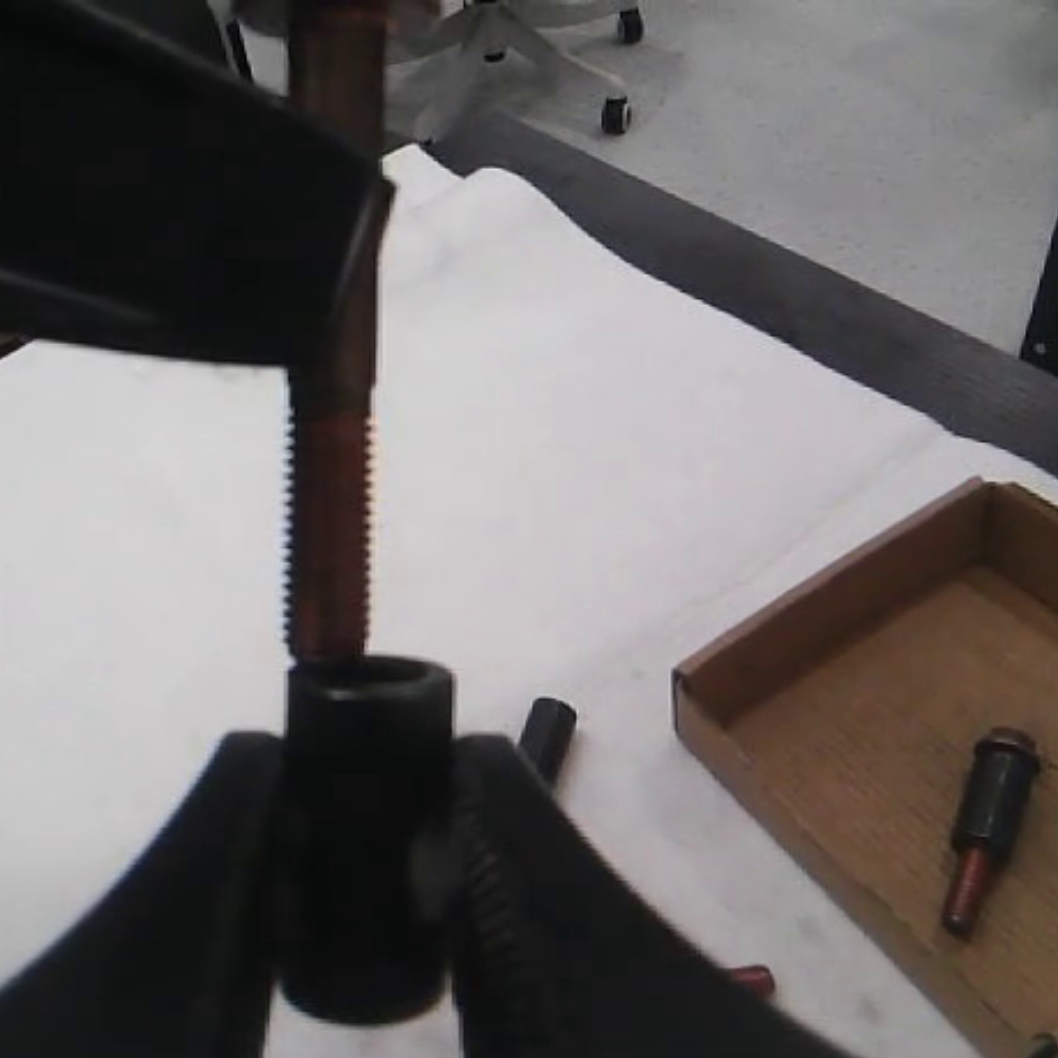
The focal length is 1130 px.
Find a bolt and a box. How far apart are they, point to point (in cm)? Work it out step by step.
Bolt: pixel (999, 784), depth ~ 37.1 cm
Box: pixel (840, 708), depth ~ 41.6 cm
Offset across the image ~ 3.7 cm
Depth offset = 41.6 - 37.1 = 4.5 cm
Straight-line distance = sqrt(offset across the image**2 + depth offset**2) = sqrt(3.7**2 + 4.5**2) = 5.8 cm
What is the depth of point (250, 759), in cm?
10.7
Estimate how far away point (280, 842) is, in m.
0.107
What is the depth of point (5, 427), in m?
0.632
